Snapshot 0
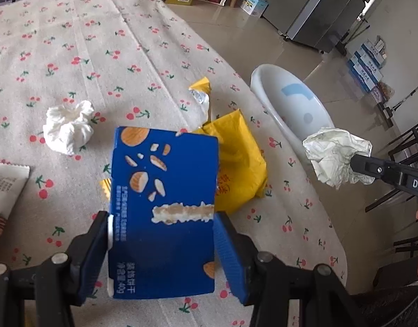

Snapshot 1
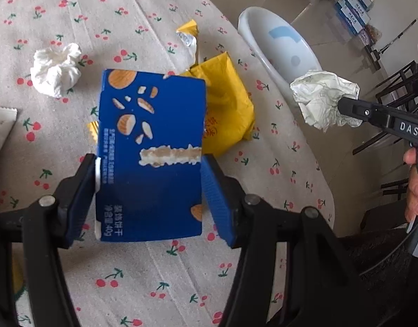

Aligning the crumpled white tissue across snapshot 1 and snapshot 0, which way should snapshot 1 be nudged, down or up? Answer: down
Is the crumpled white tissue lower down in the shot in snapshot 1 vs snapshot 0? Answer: no
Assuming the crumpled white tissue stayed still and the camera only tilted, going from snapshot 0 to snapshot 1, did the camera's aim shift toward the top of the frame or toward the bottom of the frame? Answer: toward the bottom of the frame
